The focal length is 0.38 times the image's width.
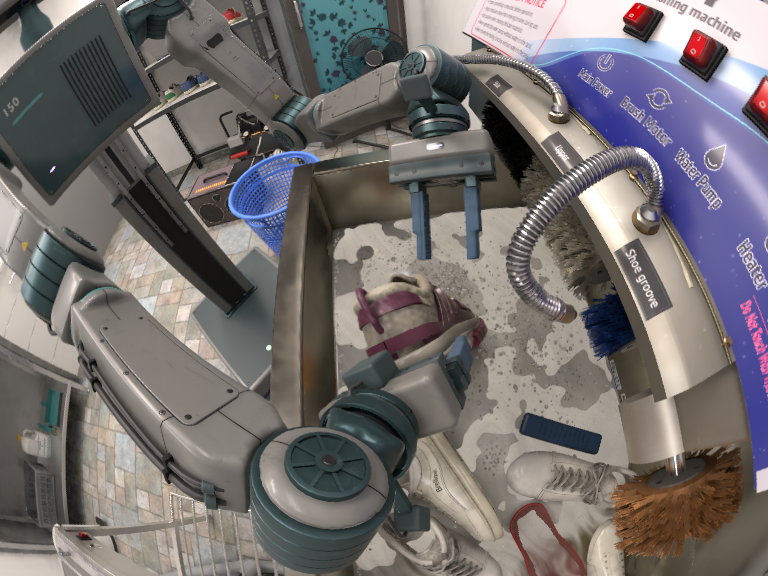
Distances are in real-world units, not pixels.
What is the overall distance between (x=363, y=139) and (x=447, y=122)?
199.9 centimetres

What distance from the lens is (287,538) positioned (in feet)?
0.28

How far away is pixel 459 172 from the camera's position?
0.27 m

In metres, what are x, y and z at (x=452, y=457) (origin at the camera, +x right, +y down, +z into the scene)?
(0.101, 0.249, 0.372)

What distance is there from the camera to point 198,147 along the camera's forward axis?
6.708ft

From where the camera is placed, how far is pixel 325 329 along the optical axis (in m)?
0.48

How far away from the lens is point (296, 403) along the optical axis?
313 millimetres

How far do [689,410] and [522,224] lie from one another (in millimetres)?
195

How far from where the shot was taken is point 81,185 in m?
1.48

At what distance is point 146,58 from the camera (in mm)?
1185

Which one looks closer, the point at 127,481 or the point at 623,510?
the point at 623,510

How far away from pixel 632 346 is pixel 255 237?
176.4cm

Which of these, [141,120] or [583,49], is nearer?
[583,49]

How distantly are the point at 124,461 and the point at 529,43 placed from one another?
7.210 ft

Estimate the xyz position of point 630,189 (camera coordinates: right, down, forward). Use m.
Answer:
(0.184, -0.073, 0.154)

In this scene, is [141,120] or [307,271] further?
[141,120]

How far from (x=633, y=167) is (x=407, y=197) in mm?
514

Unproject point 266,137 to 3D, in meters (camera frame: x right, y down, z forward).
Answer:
(-0.874, -1.119, 1.853)

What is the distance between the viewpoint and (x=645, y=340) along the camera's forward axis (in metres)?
0.13

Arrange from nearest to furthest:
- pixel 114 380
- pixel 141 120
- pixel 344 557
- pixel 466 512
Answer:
pixel 344 557
pixel 114 380
pixel 466 512
pixel 141 120

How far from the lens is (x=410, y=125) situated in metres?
0.30

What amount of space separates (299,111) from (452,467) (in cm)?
67.6

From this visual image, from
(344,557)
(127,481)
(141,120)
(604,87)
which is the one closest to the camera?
(344,557)
